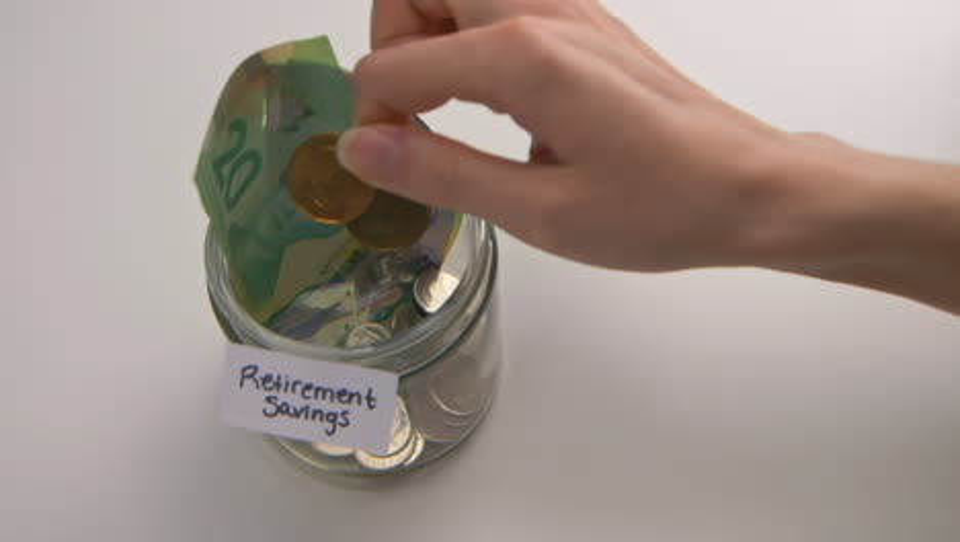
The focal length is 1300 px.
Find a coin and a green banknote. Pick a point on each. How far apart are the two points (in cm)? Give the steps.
Coin: pixel (325, 183), depth ≈ 39.6 cm
Green banknote: pixel (261, 177), depth ≈ 39.0 cm
Gap across the image ≈ 1.8 cm
Depth gap = 39.6 − 39.0 = 0.6 cm
Straight-line distance = √(gap across the image² + depth gap²) = √(1.8² + 0.6²) = 1.9 cm
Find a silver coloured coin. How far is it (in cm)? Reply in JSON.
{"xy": [394, 446], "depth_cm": 43.9}
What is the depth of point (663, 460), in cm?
44.0
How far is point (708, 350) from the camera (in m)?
0.46
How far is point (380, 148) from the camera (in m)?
0.35
